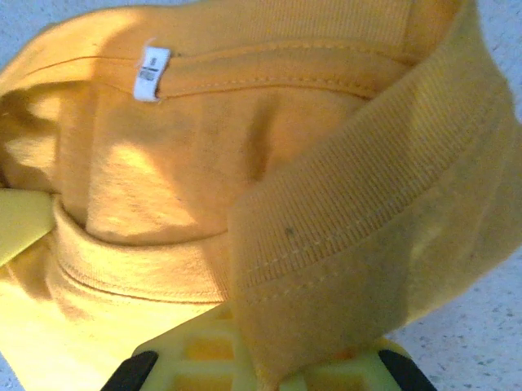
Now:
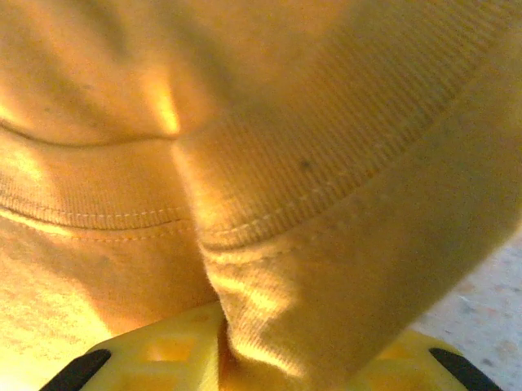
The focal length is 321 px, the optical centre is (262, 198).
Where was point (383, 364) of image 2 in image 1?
on the gripper
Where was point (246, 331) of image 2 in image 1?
moved
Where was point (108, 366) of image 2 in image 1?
on the gripper
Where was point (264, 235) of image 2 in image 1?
moved
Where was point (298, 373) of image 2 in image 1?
out of view
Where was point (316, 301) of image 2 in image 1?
moved
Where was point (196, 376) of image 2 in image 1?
on the gripper
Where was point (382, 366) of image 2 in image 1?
on the gripper
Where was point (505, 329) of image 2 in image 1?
out of view
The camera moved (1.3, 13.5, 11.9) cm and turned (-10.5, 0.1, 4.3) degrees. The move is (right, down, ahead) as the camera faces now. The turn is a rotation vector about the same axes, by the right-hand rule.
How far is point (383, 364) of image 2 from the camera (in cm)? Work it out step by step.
Same point in image 1: it moves with the camera, so can't triangulate
Depth ~ 5.9 cm
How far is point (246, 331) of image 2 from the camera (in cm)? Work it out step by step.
Same point in image 1: it moved, so can't triangulate
Depth ~ 6.5 cm
